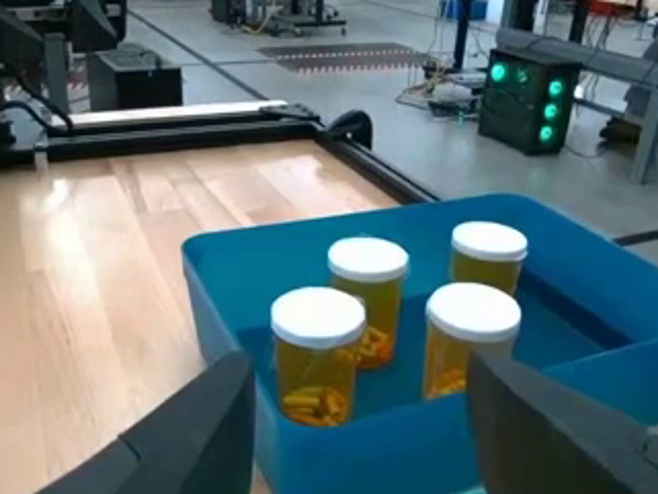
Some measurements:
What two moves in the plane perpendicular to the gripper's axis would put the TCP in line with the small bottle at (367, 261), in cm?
Shift 2.1cm right and 7.0cm down.

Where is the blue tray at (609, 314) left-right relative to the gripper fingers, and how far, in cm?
Best guess: 17.7cm right.

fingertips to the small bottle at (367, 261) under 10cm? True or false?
false

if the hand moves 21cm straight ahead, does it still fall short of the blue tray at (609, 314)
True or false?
true

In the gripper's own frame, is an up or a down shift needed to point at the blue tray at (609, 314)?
It's down.

